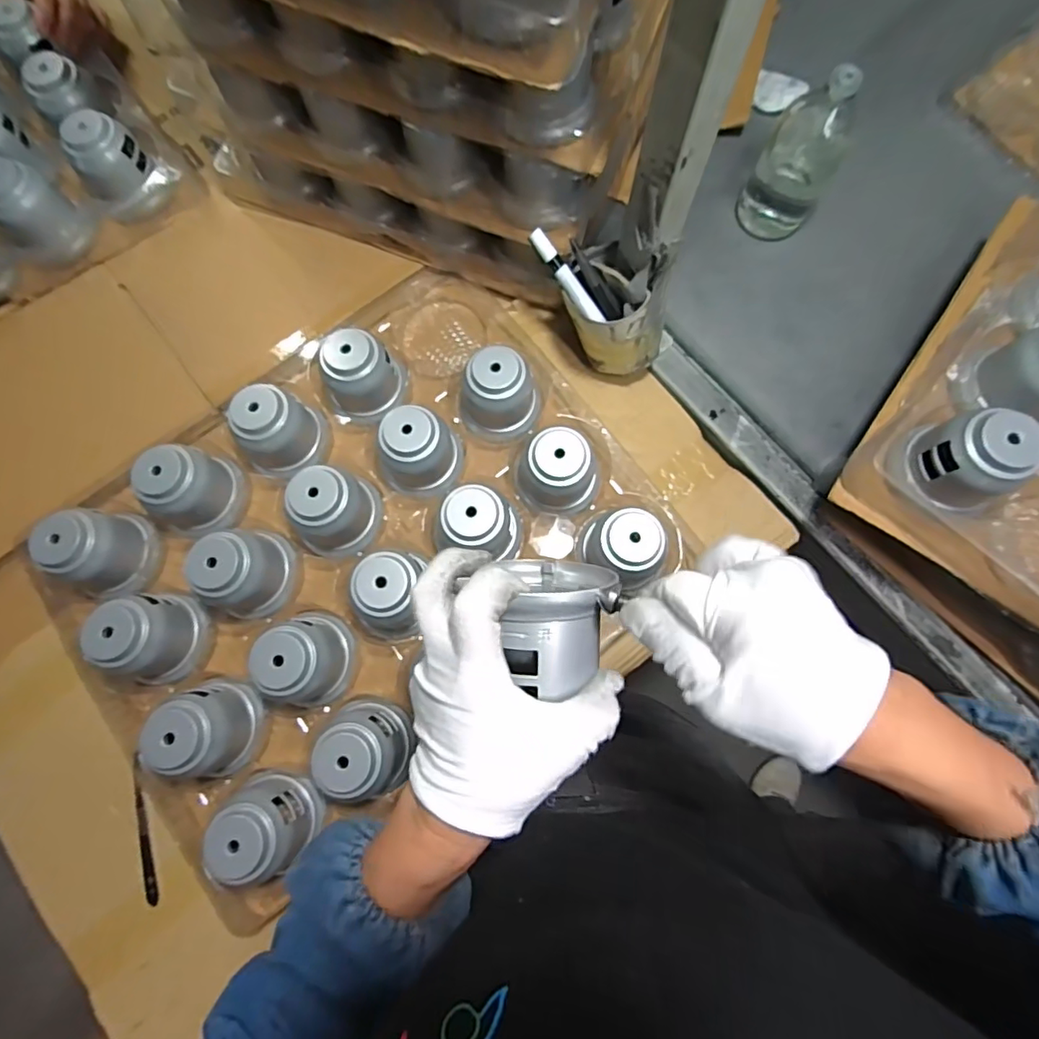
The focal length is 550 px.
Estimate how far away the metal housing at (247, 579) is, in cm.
53.1
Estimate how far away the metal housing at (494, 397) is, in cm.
57.6
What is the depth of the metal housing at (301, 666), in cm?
51.4
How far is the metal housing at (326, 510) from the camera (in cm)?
54.6
